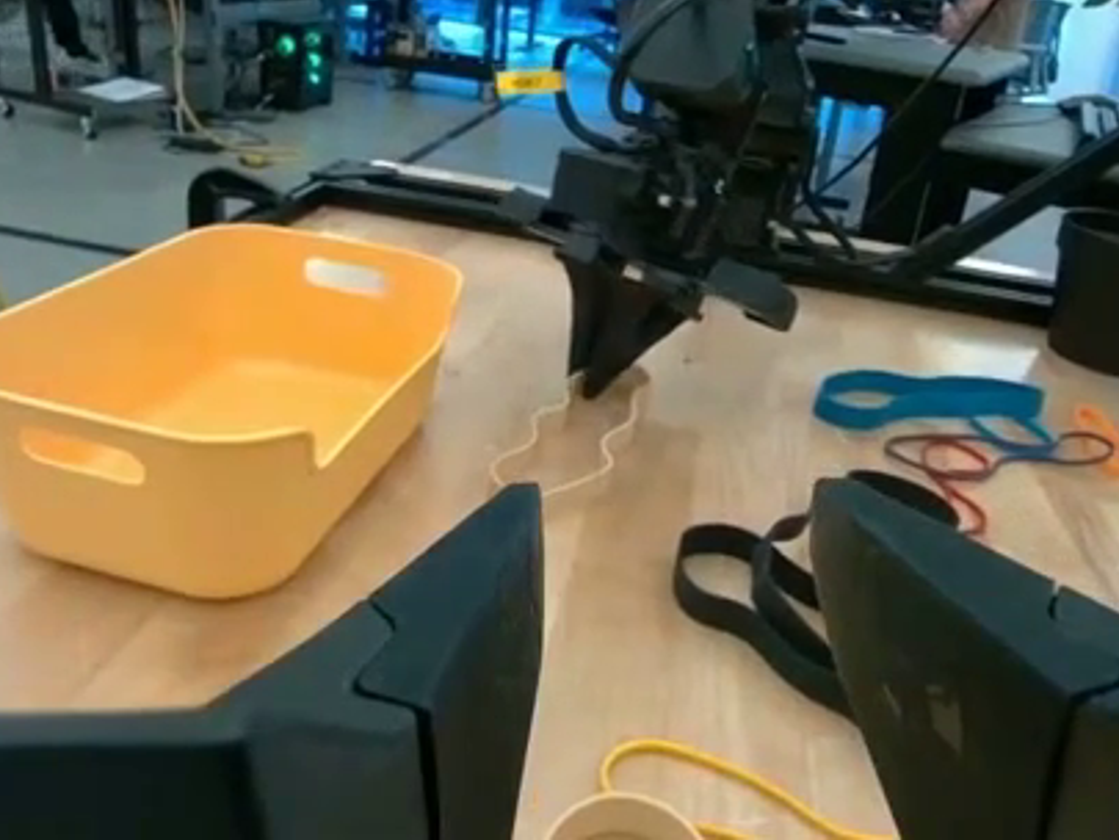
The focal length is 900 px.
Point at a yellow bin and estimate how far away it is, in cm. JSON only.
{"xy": [192, 396], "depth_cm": 44.4}
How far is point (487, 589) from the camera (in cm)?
7.6
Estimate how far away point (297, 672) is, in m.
0.062
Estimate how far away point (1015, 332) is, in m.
0.692
